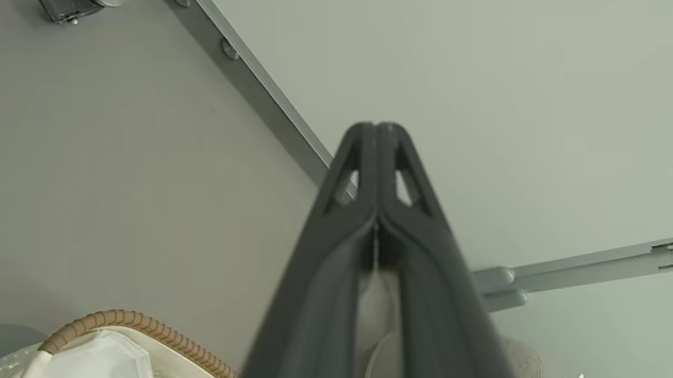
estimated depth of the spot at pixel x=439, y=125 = 73.2 cm
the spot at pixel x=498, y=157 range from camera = 75.2 cm
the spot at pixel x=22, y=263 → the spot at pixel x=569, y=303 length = 86.4 cm
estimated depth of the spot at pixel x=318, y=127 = 78.5 cm
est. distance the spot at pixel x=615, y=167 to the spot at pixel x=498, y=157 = 16.3 cm
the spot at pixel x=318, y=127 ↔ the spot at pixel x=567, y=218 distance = 41.6 cm
